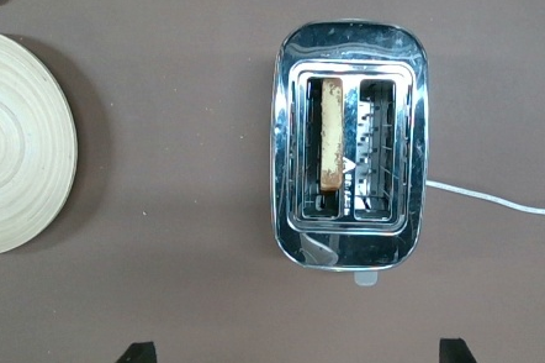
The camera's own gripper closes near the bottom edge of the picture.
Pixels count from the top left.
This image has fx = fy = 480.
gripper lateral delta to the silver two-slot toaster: 3.1 cm to the right.
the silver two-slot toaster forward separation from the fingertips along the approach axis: 31.8 cm.
